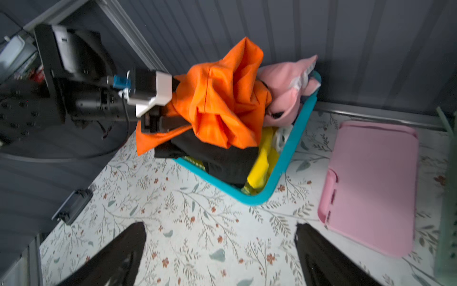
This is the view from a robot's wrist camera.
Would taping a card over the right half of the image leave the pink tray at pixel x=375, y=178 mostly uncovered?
no
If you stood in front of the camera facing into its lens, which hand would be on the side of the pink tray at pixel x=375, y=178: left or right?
left
